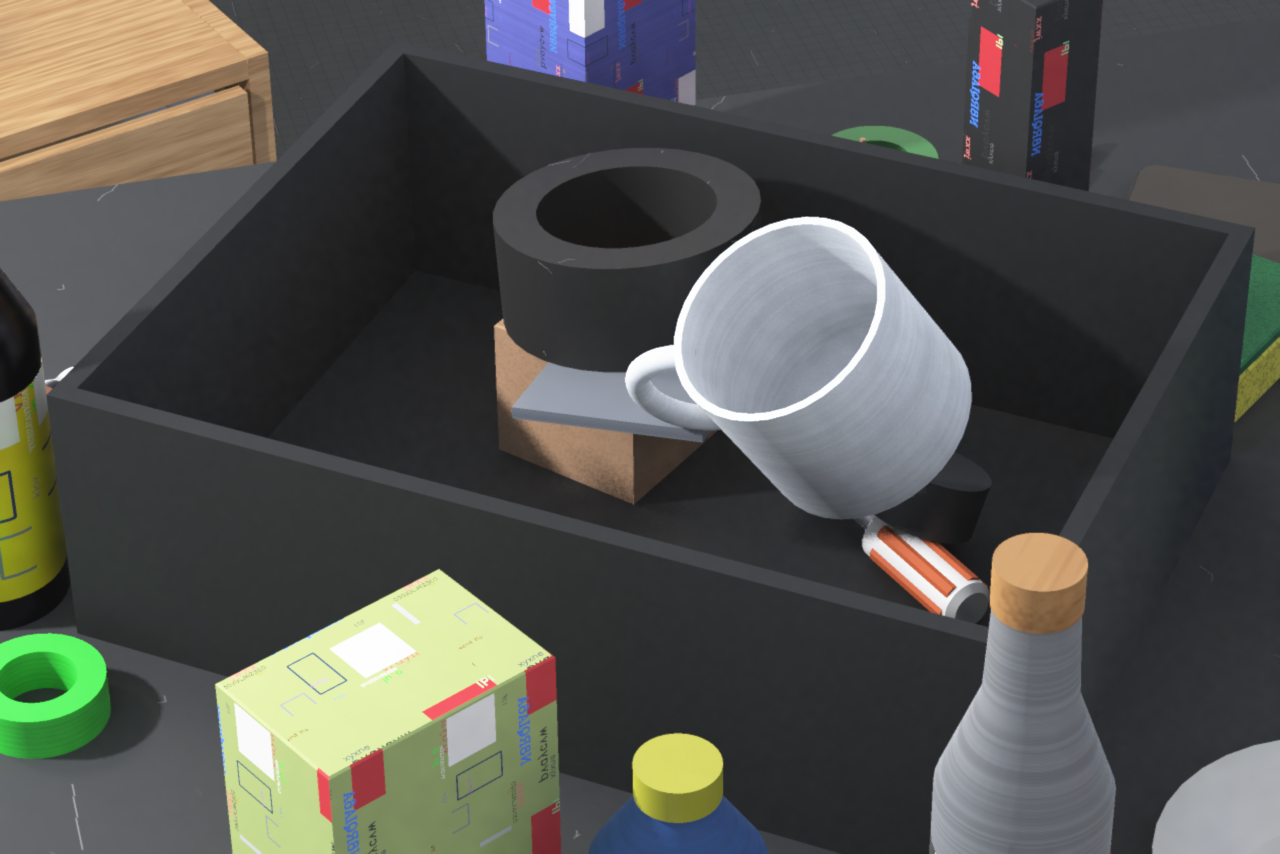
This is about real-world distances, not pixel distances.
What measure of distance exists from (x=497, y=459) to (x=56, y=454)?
22.1 centimetres

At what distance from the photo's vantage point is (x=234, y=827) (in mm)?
1233

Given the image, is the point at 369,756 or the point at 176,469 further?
the point at 176,469

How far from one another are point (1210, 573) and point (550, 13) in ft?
1.310

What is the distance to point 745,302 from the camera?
140.5 cm

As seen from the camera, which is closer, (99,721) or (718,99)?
(99,721)

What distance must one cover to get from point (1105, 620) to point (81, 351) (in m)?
0.510

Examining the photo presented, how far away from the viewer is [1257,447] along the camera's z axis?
1.570 metres

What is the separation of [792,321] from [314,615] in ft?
0.726

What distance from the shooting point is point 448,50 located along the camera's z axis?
135.60 inches

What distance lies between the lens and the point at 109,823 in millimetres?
1380

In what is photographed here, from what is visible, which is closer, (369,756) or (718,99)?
(369,756)

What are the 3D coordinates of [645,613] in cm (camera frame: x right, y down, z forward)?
(0.2, 6.9, 133.5)

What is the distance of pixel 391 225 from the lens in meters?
1.647

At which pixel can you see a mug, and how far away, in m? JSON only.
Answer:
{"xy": [796, 344], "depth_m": 1.434}

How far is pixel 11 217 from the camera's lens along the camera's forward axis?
5.678ft

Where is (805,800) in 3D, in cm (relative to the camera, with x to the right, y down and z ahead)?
(6.2, 14.1, 135.5)

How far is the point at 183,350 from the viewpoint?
1.484 meters
